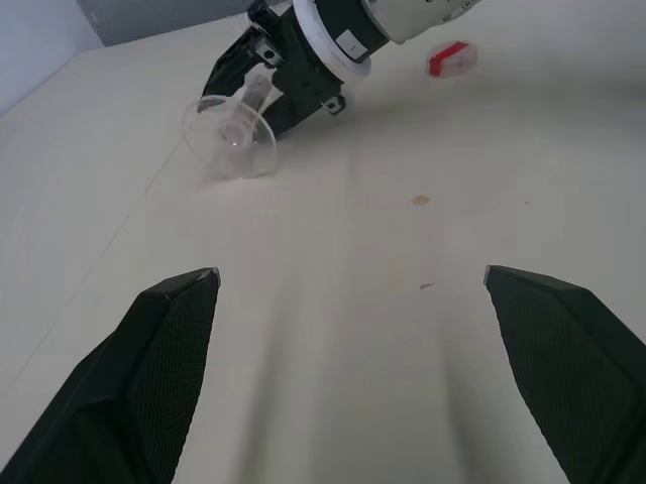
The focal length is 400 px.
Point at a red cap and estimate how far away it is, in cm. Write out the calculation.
Location: (448, 58)
Opposite edges: (427, 63), (477, 55)
Size in the image = √((477 − 427)² + (63 − 55)²) = 51 px
Real size ≈ 4.1 cm
Distance = focal length × real size ÷ size in the image = 400 × 4.1 ÷ 51 = 32.2 cm
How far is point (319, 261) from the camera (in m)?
0.236
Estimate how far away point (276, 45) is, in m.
0.247
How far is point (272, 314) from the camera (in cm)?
22.1
